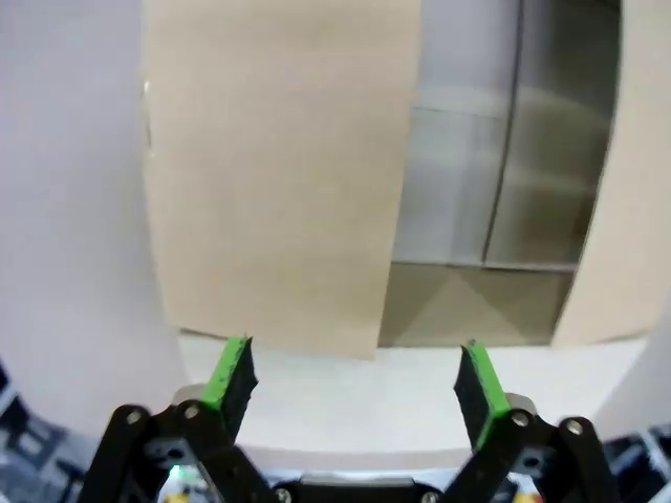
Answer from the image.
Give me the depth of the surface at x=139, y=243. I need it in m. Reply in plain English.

Seen from the camera, the surface at x=139, y=243 lies at a depth of 0.303 meters.

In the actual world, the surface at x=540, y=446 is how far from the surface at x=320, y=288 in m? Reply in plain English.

The surface at x=540, y=446 and the surface at x=320, y=288 sit about 0.125 meters from each other.

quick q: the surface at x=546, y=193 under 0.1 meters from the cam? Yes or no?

no

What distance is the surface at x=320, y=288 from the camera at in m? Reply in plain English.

The camera's distance to the surface at x=320, y=288 comes out to 0.186 meters.

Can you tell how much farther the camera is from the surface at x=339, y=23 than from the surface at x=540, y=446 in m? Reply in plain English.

Taking the surface at x=540, y=446 as the reference, the surface at x=339, y=23 is farther away by 0.049 meters.

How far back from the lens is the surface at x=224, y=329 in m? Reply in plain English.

In camera coordinates, the surface at x=224, y=329 has a depth of 0.204 meters.

